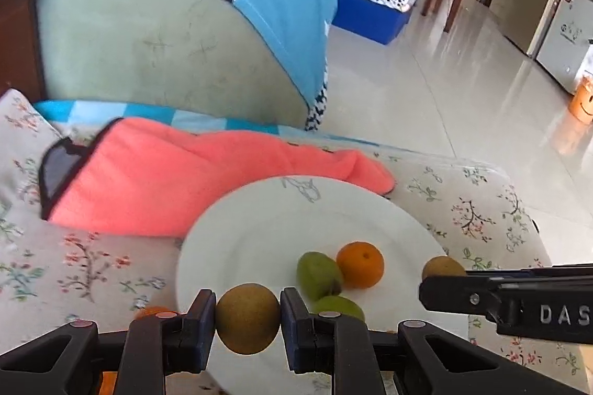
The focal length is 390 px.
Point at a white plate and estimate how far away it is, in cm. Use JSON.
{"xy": [255, 235], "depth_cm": 28.2}
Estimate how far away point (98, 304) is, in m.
0.232
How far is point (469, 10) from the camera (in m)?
3.084
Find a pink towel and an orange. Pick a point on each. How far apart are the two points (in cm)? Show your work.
Pink towel: at (147, 179), depth ≈ 28.4 cm
Orange: at (359, 261), depth ≈ 25.0 cm
Offset in the image plane ≈ 16.0 cm
Depth offset = 28.4 - 25.0 = 3.4 cm
Straight-line distance = √(offset in the image plane² + depth offset²) = √(16.0² + 3.4²) = 16.4 cm
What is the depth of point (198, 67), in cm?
38.8
